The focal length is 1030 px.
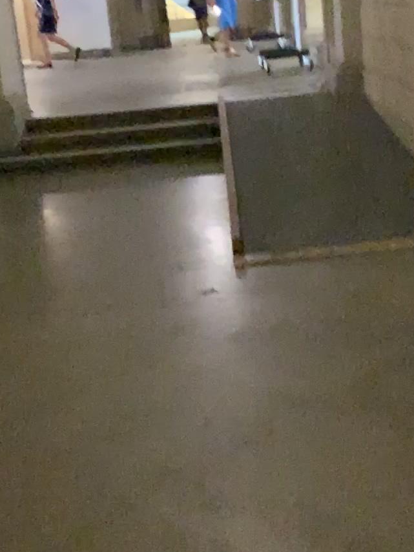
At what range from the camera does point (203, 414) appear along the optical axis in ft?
11.6

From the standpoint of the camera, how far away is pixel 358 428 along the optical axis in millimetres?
3304

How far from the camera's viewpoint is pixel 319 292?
468 cm

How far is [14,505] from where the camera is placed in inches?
119
